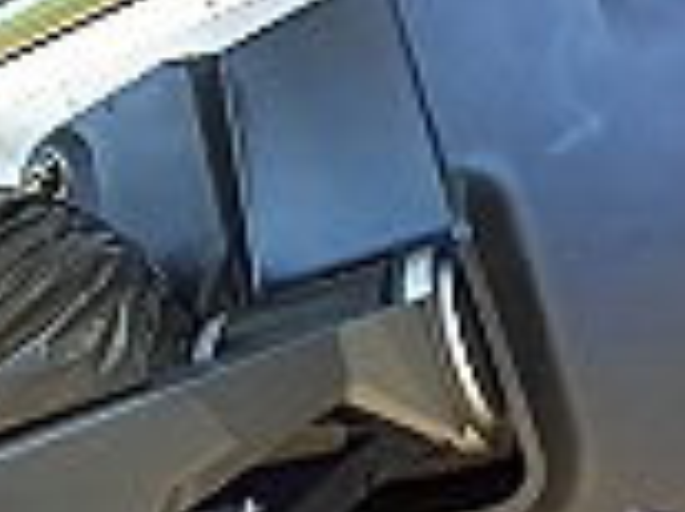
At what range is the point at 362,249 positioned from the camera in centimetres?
47.1

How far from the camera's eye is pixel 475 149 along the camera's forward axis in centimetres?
40.7

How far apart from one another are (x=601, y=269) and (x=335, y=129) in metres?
0.24

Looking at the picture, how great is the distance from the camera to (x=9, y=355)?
31.8 centimetres

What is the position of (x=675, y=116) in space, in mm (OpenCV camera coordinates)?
(203, -86, 360)

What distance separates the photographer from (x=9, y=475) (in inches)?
4.59

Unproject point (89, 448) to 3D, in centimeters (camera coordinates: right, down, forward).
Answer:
(-5.5, 4.2, 13.3)

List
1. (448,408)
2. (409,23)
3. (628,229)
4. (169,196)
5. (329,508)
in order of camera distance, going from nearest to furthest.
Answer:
1. (329,508)
2. (448,408)
3. (628,229)
4. (409,23)
5. (169,196)

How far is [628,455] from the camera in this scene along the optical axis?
35.0cm

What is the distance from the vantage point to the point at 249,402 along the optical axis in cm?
18.9

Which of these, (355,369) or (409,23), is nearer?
(355,369)

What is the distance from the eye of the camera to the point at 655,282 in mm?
355

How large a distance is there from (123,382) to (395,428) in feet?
0.52

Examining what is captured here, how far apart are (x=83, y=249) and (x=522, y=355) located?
10.77 inches

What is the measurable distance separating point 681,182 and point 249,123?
0.36 metres

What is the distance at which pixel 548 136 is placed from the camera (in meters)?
0.39

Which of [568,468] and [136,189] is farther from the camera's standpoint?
[136,189]

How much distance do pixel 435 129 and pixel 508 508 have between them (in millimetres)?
253

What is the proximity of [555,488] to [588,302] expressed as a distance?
0.376 ft

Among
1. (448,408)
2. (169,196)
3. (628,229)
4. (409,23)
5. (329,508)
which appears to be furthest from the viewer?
(169,196)

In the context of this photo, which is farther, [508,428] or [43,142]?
[43,142]

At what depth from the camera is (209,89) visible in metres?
0.55

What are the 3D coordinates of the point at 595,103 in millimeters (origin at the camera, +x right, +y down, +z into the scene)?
(162, -98, 380)
